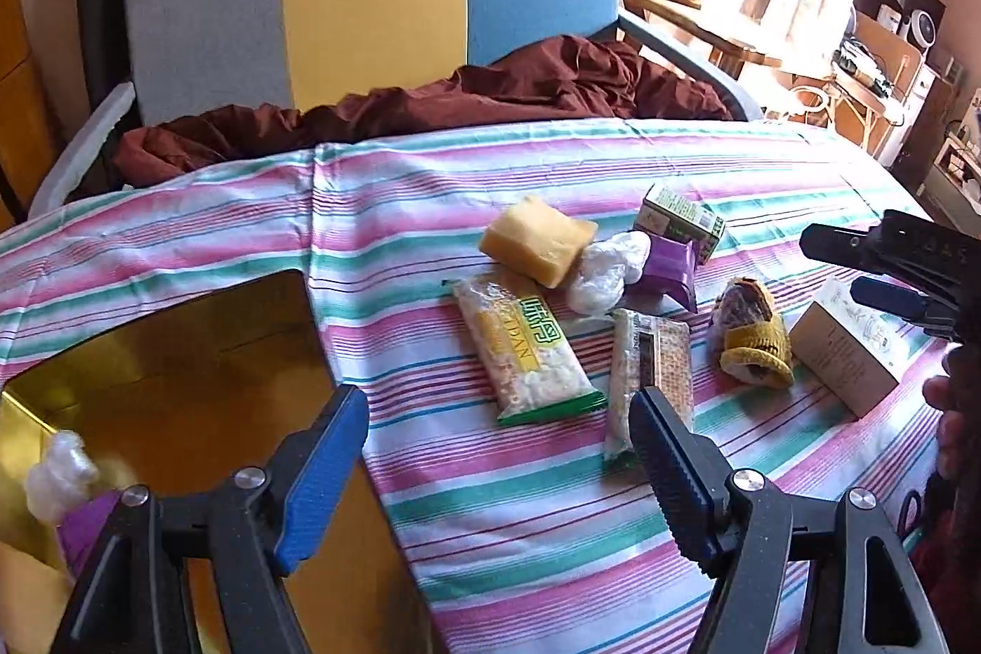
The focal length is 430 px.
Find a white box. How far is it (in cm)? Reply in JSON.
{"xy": [841, 339], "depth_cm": 22.9}
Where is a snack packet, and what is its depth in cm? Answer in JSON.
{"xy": [533, 367], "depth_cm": 22.7}
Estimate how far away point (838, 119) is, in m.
1.475
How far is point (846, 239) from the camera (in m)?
0.151
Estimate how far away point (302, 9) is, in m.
0.661
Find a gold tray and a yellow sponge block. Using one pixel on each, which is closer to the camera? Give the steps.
Gold tray: at (189, 393), depth: about 21.2 cm
Yellow sponge block: at (533, 237), depth: about 25.6 cm
Comparison: 21.2 < 25.6
Closer to the camera: gold tray
